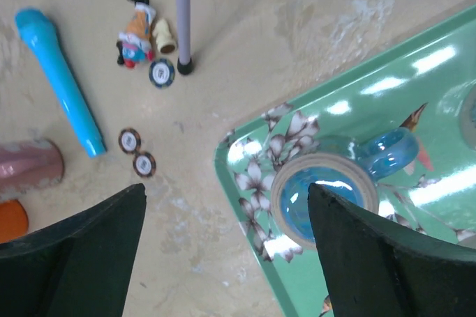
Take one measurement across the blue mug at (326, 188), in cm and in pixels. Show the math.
Actual size: about 13.0 cm
Endpoints: (275, 218), (414, 137)
Size in pixels = sqrt((414 - 275)^2 + (218 - 137)^2) = 161 px
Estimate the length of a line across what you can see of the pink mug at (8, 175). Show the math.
Actual size: about 8.0 cm
Endpoints: (4, 144), (11, 199)
Size in pixels = sqrt((11 - 4)^2 + (199 - 144)^2) = 55 px
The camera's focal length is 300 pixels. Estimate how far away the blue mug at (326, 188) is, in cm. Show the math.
Depth = focal length * actual size / size in pixels = 300 * 13.0 / 161 = 24.2 cm
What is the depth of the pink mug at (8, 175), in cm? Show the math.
Depth = focal length * actual size / size in pixels = 300 * 8.0 / 55 = 43.6 cm
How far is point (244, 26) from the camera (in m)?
0.35
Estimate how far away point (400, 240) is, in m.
0.08
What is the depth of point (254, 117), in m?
0.37
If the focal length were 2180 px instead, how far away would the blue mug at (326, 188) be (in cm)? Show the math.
Depth = focal length * actual size / size in pixels = 2180 * 13.0 / 161 = 176.0 cm
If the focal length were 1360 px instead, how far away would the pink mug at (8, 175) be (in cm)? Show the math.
Depth = focal length * actual size / size in pixels = 1360 * 8.0 / 55 = 197.8 cm
